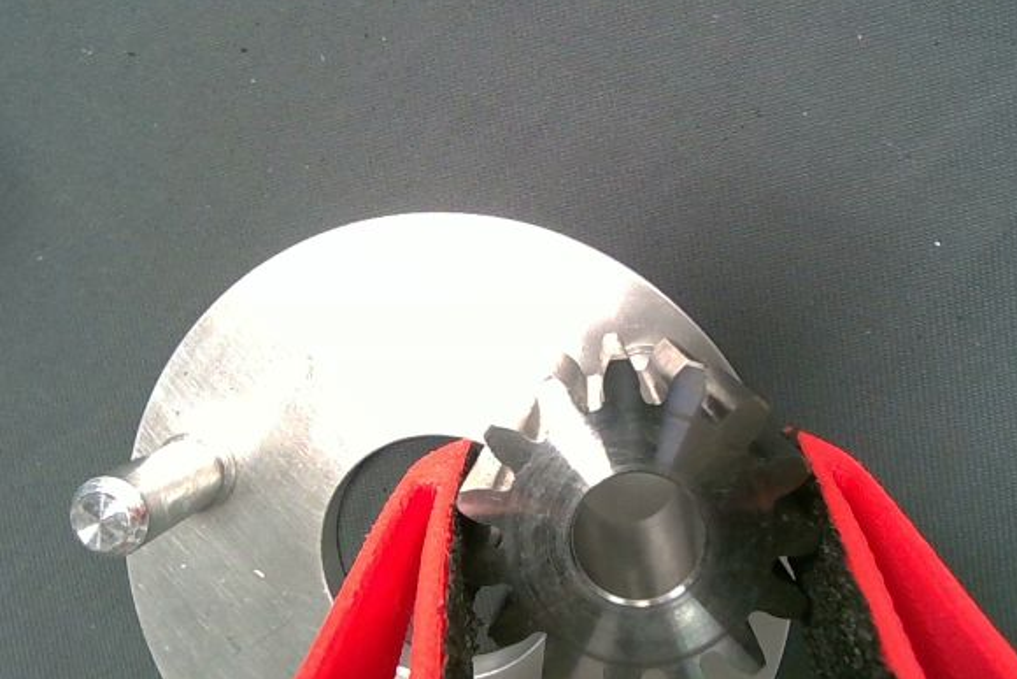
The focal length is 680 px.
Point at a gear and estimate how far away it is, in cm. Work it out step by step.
Location: (621, 579)
Edge pixels: (526, 416), (761, 652)
Apparent size = √((761 - 526)² + (652 - 416)²) = 333 px
Physical size ≈ 3.8 cm
Distance = focal length × physical size / apparent size = 680 × 3.8 / 333 = 7.8 cm
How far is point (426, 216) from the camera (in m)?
0.127
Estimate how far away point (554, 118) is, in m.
0.130
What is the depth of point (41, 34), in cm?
13.7
